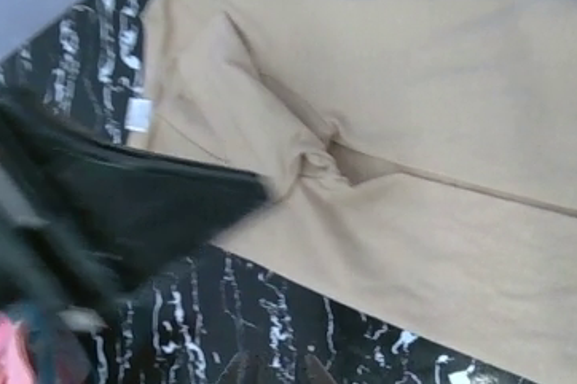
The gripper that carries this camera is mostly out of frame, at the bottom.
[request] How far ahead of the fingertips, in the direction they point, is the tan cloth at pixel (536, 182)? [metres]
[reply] 0.210
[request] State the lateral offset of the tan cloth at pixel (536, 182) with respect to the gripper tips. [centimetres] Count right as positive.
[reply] 15.7
